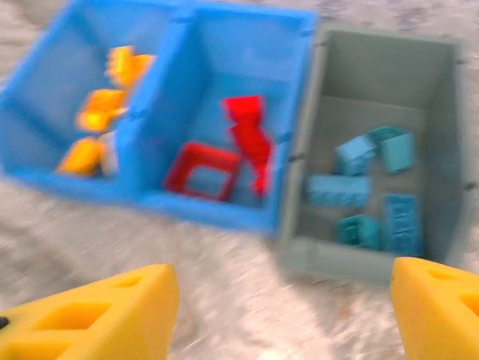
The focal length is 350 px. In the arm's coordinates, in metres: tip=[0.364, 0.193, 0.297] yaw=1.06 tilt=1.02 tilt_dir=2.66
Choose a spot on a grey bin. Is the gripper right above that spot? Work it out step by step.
Grey bin: pixel (375, 79)
Going straight down, the gripper lands at: (296, 345)
Gap right in the image: about 0.106 m
Gap up in the image: about 0.276 m
Image right, in the arm's axes = (cos(yaw), sin(yaw)) = (cos(1.06), sin(1.06)) = (0.489, 0.872)
Image up, in the arm's axes = (-sin(yaw), cos(yaw)) = (-0.872, 0.489)
Move = gap right * image right + gap up * image up = 0.106 * (0.489, 0.872) + 0.276 * (-0.872, 0.489) = (-0.189, 0.227) m
Target = tip + move = (0.364, 0.193) + (-0.189, 0.227) = (0.175, 0.420) m
Length of the move = sqrt((-0.189)^2 + 0.227^2) = 0.295 m
Lined up (within 0.02 m)? 0.295 >= 0.02, so no
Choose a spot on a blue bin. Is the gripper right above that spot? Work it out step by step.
Blue bin: pixel (217, 52)
Going straight down, the gripper lands at: (296, 345)
Gap right in the image: about -0.091 m
Gap up in the image: about 0.335 m
Image right, in the arm's axes = (cos(yaw), sin(yaw)) = (cos(1.06), sin(1.06)) = (0.489, 0.872)
Image up, in the arm's axes = (-sin(yaw), cos(yaw)) = (-0.872, 0.489)
Move = gap right * image right + gap up * image up = -0.091 * (0.489, 0.872) + 0.335 * (-0.872, 0.489) = (-0.337, 0.084) m
Target = tip + move = (0.364, 0.193) + (-0.337, 0.084) = (0.027, 0.277) m
Length of the move = sqrt((-0.337)^2 + 0.084^2) = 0.347 m
Lined up (within 0.02 m)? 0.347 >= 0.02, so no
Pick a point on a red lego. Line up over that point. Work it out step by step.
Red lego: pixel (194, 154)
Going straight down, the gripper lands at: (296, 345)
Gap right in the image: about -0.110 m
Gap up in the image: about 0.192 m
Image right, in the arm's axes = (cos(yaw), sin(yaw)) = (cos(1.06), sin(1.06)) = (0.489, 0.872)
Image up, in the arm's axes = (-sin(yaw), cos(yaw)) = (-0.872, 0.489)
Move = gap right * image right + gap up * image up = -0.110 * (0.489, 0.872) + 0.192 * (-0.872, 0.489) = (-0.221, -0.002) m
Target = tip + move = (0.364, 0.193) + (-0.221, -0.002) = (0.143, 0.191) m
Length of the move = sqrt((-0.221)^2 + (-0.002)^2) = 0.221 m
Lined up to begin with (within 0.02 m)? 0.221 >= 0.02, so no
